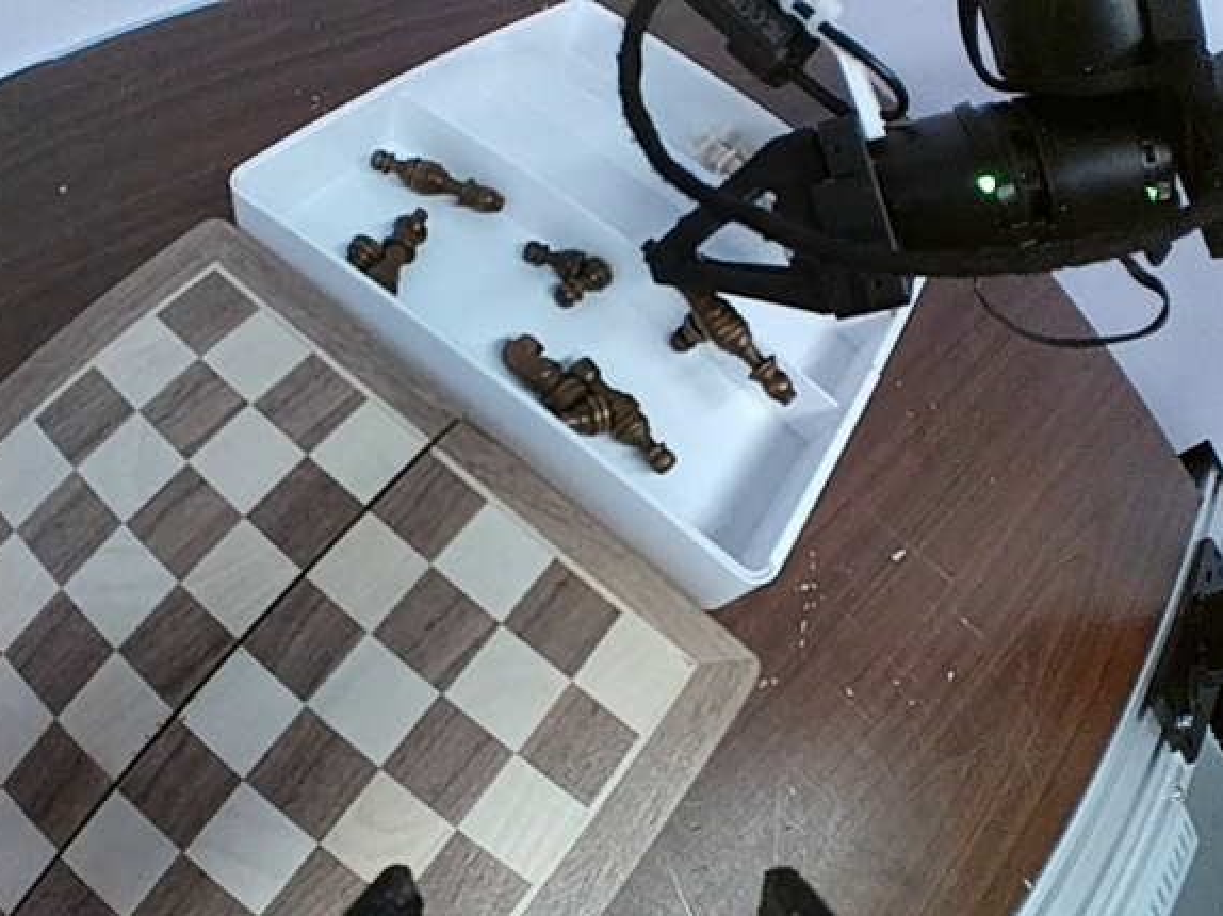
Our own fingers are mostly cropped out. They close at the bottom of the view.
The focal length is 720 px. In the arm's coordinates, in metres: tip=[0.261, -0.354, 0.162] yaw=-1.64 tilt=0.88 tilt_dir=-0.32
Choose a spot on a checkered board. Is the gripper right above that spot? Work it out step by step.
Checkered board: pixel (231, 655)
Spot straight below the gripper: (472, 861)
Error right in the picture ≈ -0.080 m
Error up in the picture ≈ 0.057 m
Picture right, in the arm's axes = (cos(yaw), sin(yaw)) = (cos(-1.64), sin(-1.64)) = (-0.069, -0.998)
Picture up, in the arm's axes = (-sin(yaw), cos(yaw)) = (0.998, -0.069)
Move = error right × picture right + error up × picture up = -0.080 × (-0.069, -0.998) + 0.057 × (0.998, -0.069) = (0.062, 0.076) m
Goal = tip + move = (0.261, -0.354) + (0.062, 0.076) = (0.323, -0.278) m
Length of the move = √(0.062² + 0.076²) = 0.098 m
Lined up (within 0.02 m)? 0.098 ≥ 0.02, so no
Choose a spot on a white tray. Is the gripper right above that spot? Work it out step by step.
White tray: pixel (518, 111)
Spot straight below the gripper: (472, 861)
Error right in the picture ≈ -0.006 m (measured parallel to the ground, though from here the point appears right of the landing spot)
Error up in the picture ≈ 0.369 m
Picture right, in the arm's axes = (cos(yaw), sin(yaw)) = (cos(-1.64), sin(-1.64)) = (-0.069, -0.998)
Picture up, in the arm's axes = (-sin(yaw), cos(yaw)) = (0.998, -0.069)
Move = error right × picture right + error up × picture up = -0.006 × (-0.069, -0.998) + 0.369 × (0.998, -0.069) = (0.369, -0.019) m
Goal = tip + move = (0.261, -0.354) + (0.369, -0.019) = (0.630, -0.373) m
Length of the move = √(0.369² + (-0.019)²) = 0.369 m
Lined up (within 0.02 m)? 0.369 ≥ 0.02, so no
